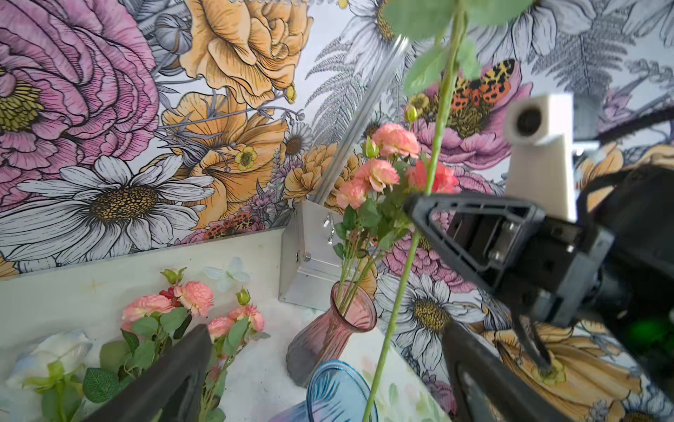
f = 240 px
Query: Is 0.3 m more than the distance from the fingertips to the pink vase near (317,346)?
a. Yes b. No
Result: b. No
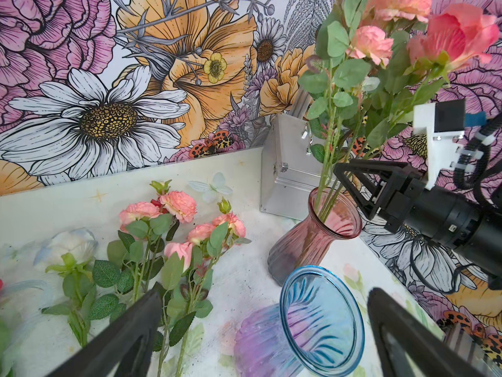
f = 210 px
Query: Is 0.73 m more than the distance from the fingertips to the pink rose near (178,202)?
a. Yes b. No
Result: a. Yes
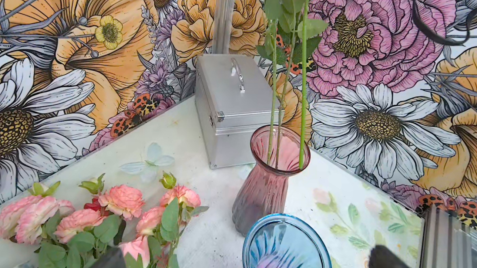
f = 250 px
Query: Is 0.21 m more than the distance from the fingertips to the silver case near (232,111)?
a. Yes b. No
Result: b. No
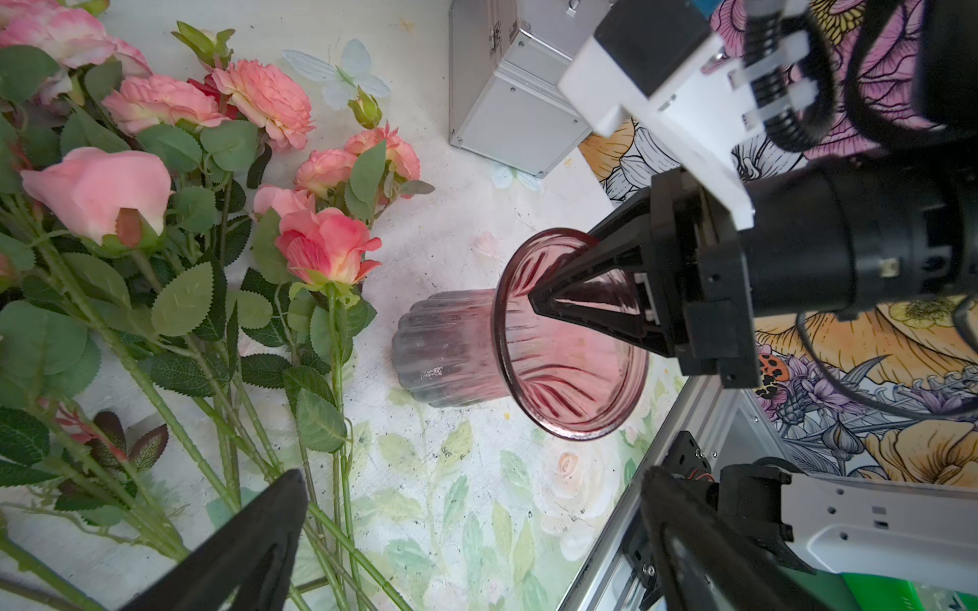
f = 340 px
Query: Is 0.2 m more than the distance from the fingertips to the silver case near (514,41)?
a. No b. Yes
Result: a. No
